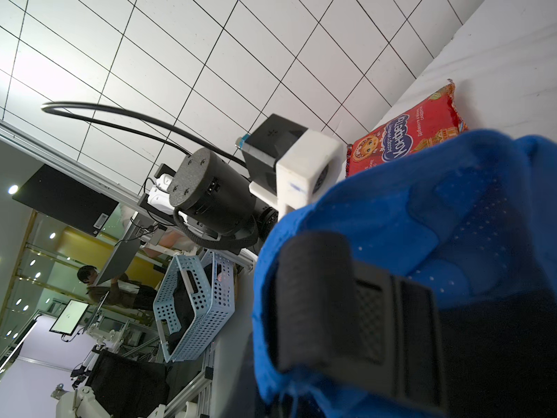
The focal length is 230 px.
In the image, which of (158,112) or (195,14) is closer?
(195,14)

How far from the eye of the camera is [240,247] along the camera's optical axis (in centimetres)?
24.9

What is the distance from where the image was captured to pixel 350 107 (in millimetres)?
643

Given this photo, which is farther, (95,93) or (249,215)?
(95,93)

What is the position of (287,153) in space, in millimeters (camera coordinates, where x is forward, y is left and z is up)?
(116, -4, 26)

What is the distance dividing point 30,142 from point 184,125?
1.224 ft

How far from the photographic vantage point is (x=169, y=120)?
58.1 centimetres

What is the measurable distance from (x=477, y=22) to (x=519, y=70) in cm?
21.2

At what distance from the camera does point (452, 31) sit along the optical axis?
0.596 meters

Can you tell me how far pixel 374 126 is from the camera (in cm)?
68.1

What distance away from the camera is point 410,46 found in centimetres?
59.7

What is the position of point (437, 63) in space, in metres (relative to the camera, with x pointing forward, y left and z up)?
(0.565, -0.368, 0.316)

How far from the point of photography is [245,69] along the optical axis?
1.834ft

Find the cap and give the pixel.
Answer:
(466,202)

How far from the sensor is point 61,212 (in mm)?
674

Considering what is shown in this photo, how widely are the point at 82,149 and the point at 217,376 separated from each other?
0.679 meters

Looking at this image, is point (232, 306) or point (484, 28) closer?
point (484, 28)

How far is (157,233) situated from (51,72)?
537 mm
